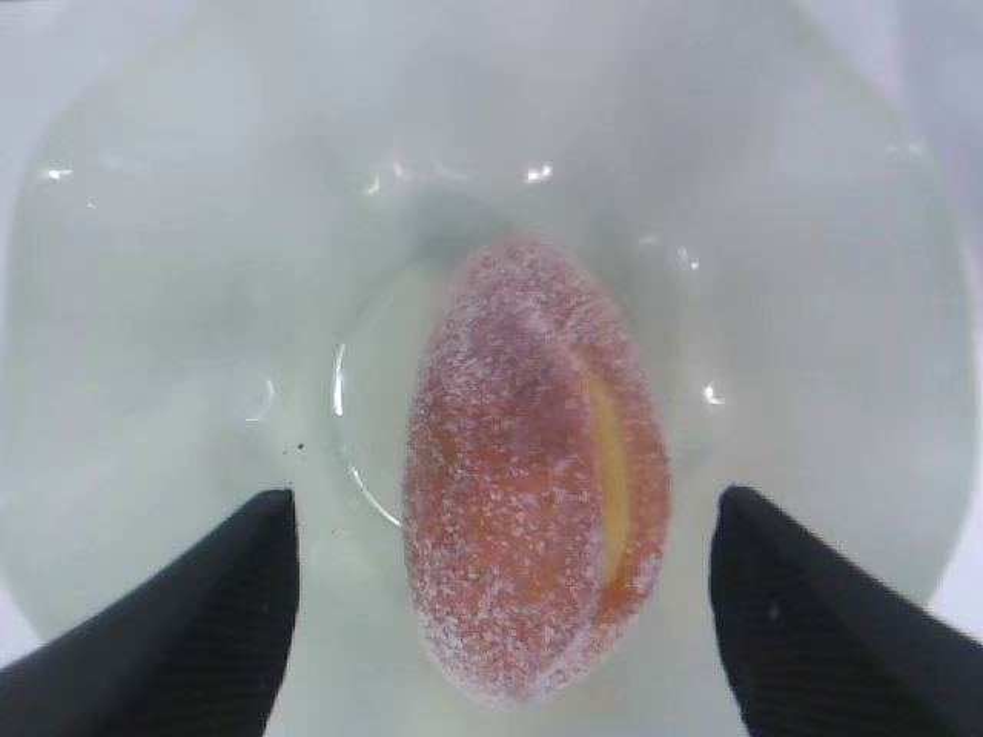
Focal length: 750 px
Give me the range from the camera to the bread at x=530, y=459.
approx. 16.3 centimeters

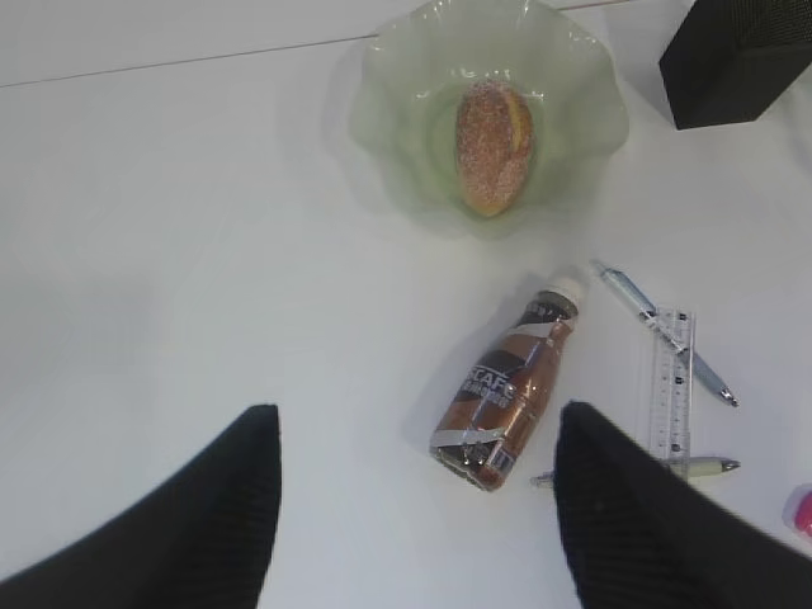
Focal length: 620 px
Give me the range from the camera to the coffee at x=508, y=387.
approx. 42.8 centimeters

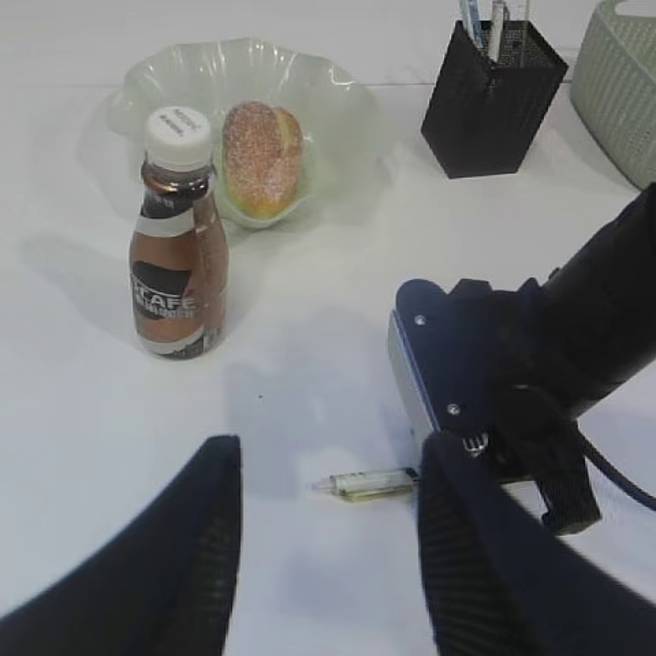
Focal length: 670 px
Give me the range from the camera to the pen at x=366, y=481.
approx. 40.1 centimeters

